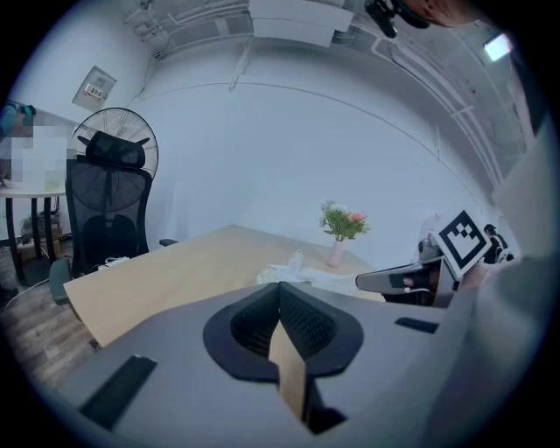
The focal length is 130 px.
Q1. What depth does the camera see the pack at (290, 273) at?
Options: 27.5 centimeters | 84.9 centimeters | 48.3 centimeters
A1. 27.5 centimeters

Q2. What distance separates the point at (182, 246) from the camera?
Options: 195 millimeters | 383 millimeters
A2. 383 millimeters

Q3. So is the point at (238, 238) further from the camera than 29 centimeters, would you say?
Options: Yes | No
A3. Yes

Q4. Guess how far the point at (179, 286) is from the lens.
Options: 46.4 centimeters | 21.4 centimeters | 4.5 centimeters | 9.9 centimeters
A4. 21.4 centimeters

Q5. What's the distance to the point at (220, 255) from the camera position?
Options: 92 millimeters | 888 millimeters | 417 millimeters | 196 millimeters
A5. 417 millimeters

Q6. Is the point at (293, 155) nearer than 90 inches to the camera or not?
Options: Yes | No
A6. Yes

